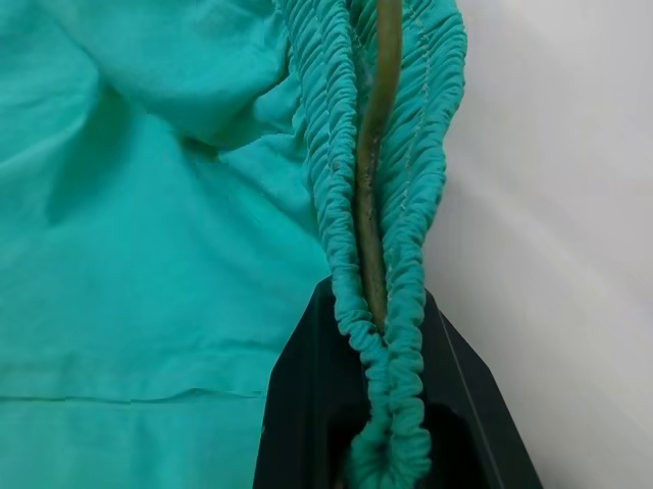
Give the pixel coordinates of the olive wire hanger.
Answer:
(371, 173)

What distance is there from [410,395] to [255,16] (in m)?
0.104

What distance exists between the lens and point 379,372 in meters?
0.060

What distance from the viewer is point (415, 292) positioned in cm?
6.2

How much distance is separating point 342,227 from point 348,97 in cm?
2.7

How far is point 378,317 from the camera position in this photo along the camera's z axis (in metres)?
0.064

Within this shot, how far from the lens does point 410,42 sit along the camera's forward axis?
77 mm

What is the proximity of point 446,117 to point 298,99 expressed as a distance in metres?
0.045

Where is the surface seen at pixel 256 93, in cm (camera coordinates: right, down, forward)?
(-1.8, -4.1, 11.0)

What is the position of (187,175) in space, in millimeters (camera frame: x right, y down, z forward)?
(-42, -21, 124)

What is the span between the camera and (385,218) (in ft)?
0.223

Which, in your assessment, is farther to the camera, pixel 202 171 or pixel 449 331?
pixel 202 171

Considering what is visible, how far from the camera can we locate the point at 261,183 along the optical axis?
4.27 inches

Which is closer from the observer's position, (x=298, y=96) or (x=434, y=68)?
(x=434, y=68)

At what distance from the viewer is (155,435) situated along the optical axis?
0.105 meters

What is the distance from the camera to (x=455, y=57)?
0.238 ft
